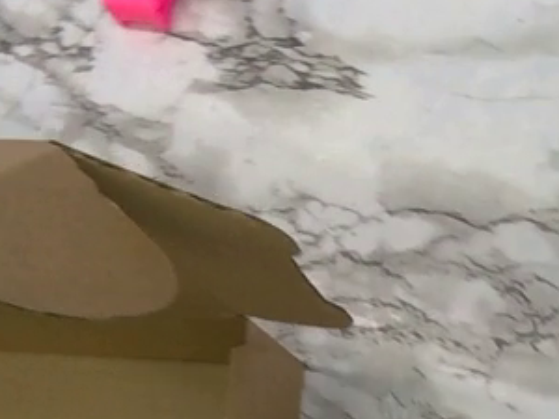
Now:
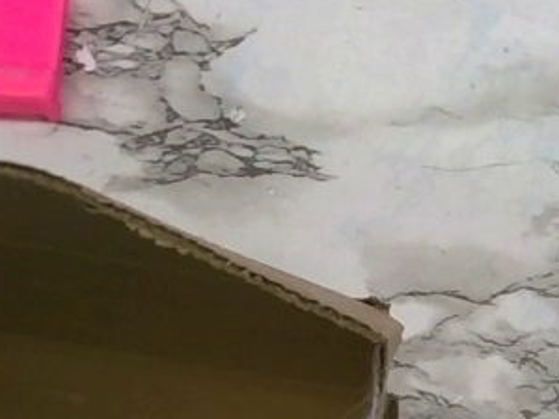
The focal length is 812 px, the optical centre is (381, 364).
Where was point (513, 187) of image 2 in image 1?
[538, 120]
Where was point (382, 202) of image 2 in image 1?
[410, 122]
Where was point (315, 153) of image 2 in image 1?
[361, 74]
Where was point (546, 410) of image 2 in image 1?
[520, 342]
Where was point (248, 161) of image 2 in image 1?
[303, 76]
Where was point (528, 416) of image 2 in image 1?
[499, 344]
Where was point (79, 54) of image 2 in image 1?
out of view
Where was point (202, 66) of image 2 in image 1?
out of view
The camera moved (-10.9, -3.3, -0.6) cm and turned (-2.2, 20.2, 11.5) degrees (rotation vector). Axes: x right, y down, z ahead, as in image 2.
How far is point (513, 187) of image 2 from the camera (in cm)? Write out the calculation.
In image 1: (538, 120)
Lens distortion: small
With the camera's turn undone = (538, 120) rotated by (2.2, -20.2, -11.5) degrees = (194, 86)
Shift in x = 194 − 513 = -319 px
Pixels from centre = 194 − 381 = -187 px
Depth = (focal length × move right − pixels from centre × move ahead) ÷ shift = (812 × (-10.9) − (-187) × (-0.6)) ÷ (-319) = (-8850.8 − 112.2) ÷ (-319) = -8963 ÷ (-319) = 28.1 cm
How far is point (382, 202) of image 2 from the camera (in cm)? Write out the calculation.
In image 1: (410, 122)
Lens distortion: small
With the camera's turn undone = (410, 122) rotated by (2.2, -20.2, -11.5) degrees = (57, 100)
Shift in x = 57 − 382 = -325 px
Pixels from centre = 57 − 381 = -324 px
Depth = (focal length × move right − pixels from centre × move ahead) ÷ shift = (812 × (-10.9) − (-324) × (-0.6)) ÷ (-325) = (-8850.8 − 194.4) ÷ (-325) = -9045.2 ÷ (-325) = 27.8 cm
